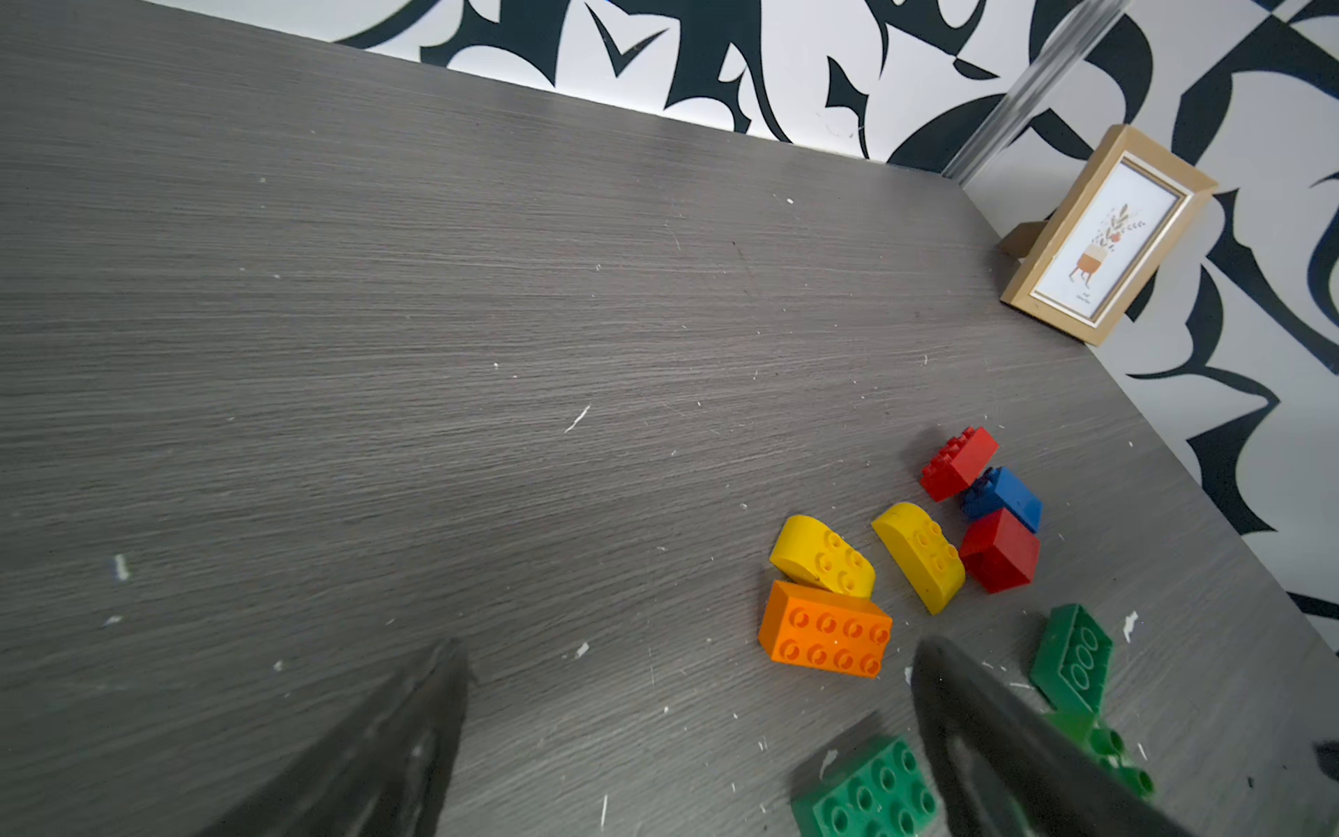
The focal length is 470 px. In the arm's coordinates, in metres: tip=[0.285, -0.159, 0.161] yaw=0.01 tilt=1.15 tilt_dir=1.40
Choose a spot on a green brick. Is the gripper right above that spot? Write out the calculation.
Green brick: pixel (1071, 660)
Where the gripper would land: (561, 725)
Gap right in the picture ≈ 0.315 m
Gap up in the picture ≈ 0.038 m
Picture right, in the arm's axes = (cos(yaw), sin(yaw)) = (cos(0.01), sin(0.01)) = (1.000, 0.010)
Picture up, in the arm's axes = (-sin(yaw), cos(yaw)) = (-0.010, 1.000)
Move = gap right × picture right + gap up × picture up = 0.315 × (1.000, 0.010) + 0.038 × (-0.010, 1.000) = (0.315, 0.041) m
Goal = tip + move = (0.285, -0.159) + (0.315, 0.041) = (0.600, -0.118) m
Distance to move = √(0.315² + 0.041²) = 0.318 m
Lined up (within 0.02 m)? 0.318 ≥ 0.02, so no
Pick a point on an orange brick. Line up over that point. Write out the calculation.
Orange brick: pixel (825, 632)
Where the gripper would land: (561, 725)
Gap right in the picture ≈ 0.120 m
Gap up in the picture ≈ 0.038 m
Picture right, in the arm's axes = (cos(yaw), sin(yaw)) = (cos(0.01), sin(0.01)) = (1.000, 0.010)
Picture up, in the arm's axes = (-sin(yaw), cos(yaw)) = (-0.010, 1.000)
Move = gap right × picture right + gap up × picture up = 0.120 × (1.000, 0.010) + 0.038 × (-0.010, 1.000) = (0.120, 0.039) m
Goal = tip + move = (0.285, -0.159) + (0.120, 0.039) = (0.405, -0.120) m
Distance to move = √(0.120² + 0.039²) = 0.126 m
Lined up to begin with (within 0.02 m)? 0.126 ≥ 0.02, so no
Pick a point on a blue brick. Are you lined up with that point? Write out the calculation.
Blue brick: pixel (997, 492)
Where the gripper would land: (561, 725)
Gap right in the picture ≈ 0.283 m
Gap up in the picture ≈ 0.135 m
Picture right, in the arm's axes = (cos(yaw), sin(yaw)) = (cos(0.01), sin(0.01)) = (1.000, 0.010)
Picture up, in the arm's axes = (-sin(yaw), cos(yaw)) = (-0.010, 1.000)
Move = gap right × picture right + gap up × picture up = 0.283 × (1.000, 0.010) + 0.135 × (-0.010, 1.000) = (0.282, 0.138) m
Goal = tip + move = (0.285, -0.159) + (0.282, 0.138) = (0.567, -0.021) m
Distance to move = √(0.282² + 0.138²) = 0.314 m
Lined up (within 0.02 m)? 0.314 ≥ 0.02, so no
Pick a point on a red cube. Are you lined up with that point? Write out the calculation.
Red cube: pixel (1001, 550)
Where the gripper would land: (561, 725)
Gap right in the picture ≈ 0.267 m
Gap up in the picture ≈ 0.094 m
Picture right, in the arm's axes = (cos(yaw), sin(yaw)) = (cos(0.01), sin(0.01)) = (1.000, 0.010)
Picture up, in the arm's axes = (-sin(yaw), cos(yaw)) = (-0.010, 1.000)
Move = gap right × picture right + gap up × picture up = 0.267 × (1.000, 0.010) + 0.094 × (-0.010, 1.000) = (0.266, 0.097) m
Goal = tip + move = (0.285, -0.159) + (0.266, 0.097) = (0.551, -0.062) m
Distance to move = √(0.266² + 0.097²) = 0.283 m
Lined up (within 0.02 m)? 0.283 ≥ 0.02, so no
